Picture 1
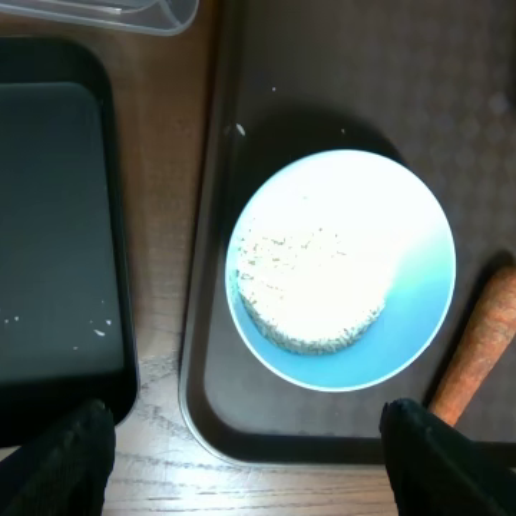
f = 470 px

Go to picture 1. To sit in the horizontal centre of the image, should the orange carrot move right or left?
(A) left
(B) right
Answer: A
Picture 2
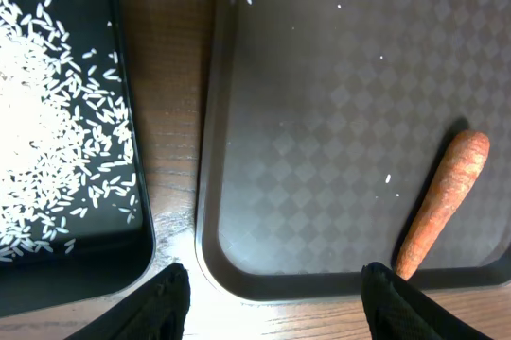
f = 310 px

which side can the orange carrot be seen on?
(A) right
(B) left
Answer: A
